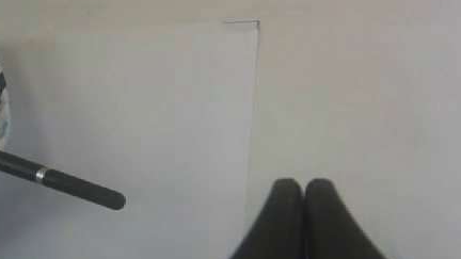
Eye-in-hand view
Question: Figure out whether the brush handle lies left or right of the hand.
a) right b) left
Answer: b

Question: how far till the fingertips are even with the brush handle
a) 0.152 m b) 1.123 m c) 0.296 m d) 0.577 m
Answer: a

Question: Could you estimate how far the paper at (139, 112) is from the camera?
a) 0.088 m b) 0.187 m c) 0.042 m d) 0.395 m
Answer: d

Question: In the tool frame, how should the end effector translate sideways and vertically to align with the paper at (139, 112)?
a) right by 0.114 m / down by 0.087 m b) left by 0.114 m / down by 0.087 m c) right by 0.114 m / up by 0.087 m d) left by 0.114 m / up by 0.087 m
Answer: b

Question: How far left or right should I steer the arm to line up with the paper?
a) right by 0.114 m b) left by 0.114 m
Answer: b

